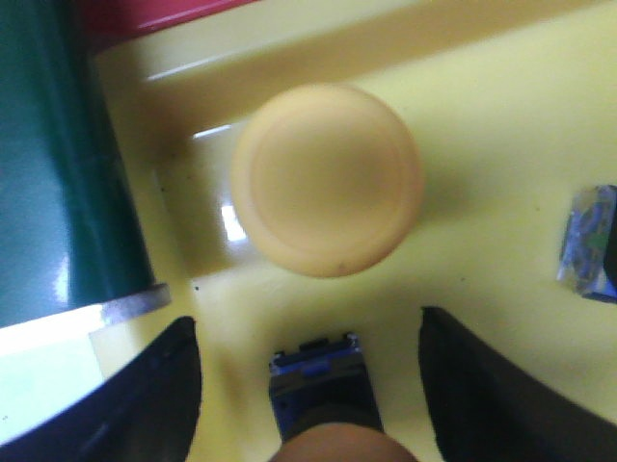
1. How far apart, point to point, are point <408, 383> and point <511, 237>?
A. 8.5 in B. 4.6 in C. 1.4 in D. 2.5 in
D. 2.5 in
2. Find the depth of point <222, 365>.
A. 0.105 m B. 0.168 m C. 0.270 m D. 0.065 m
B. 0.168 m
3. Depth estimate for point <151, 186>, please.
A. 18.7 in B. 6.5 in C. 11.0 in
B. 6.5 in
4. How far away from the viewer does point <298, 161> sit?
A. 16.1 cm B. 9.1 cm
B. 9.1 cm
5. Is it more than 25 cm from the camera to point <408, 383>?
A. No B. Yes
A. No
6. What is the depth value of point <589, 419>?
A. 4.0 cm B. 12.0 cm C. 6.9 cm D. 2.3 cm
C. 6.9 cm
